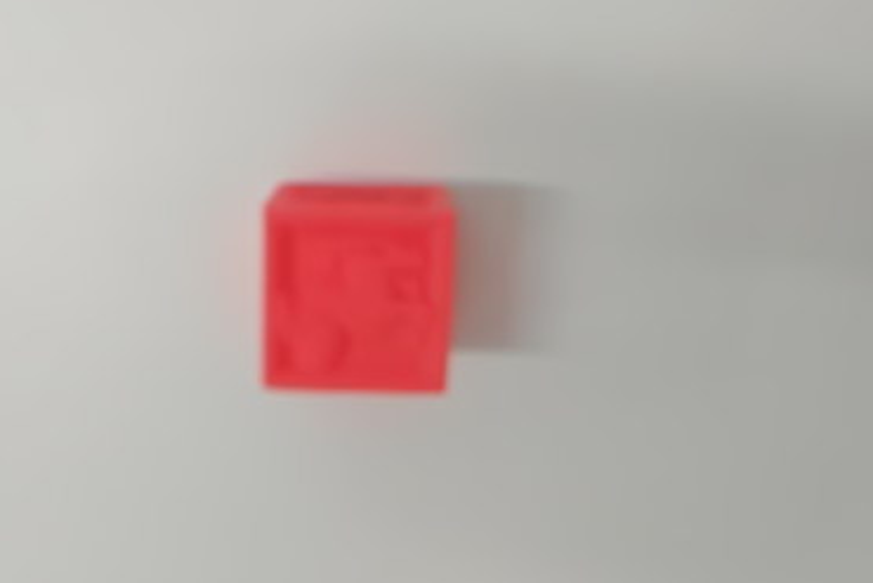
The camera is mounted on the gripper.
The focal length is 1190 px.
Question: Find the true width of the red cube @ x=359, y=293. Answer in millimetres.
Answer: 52 millimeters

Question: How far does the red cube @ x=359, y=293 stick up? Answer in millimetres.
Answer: 52 millimeters

